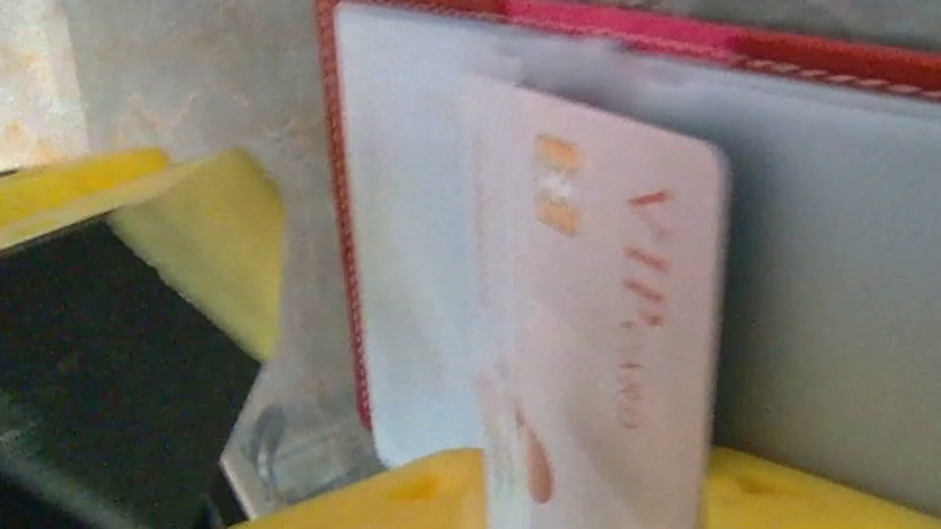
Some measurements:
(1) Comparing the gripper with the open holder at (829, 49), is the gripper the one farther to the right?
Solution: No.
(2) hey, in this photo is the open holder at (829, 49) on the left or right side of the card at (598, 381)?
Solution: Right.
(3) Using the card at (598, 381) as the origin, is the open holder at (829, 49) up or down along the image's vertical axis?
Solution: Up.
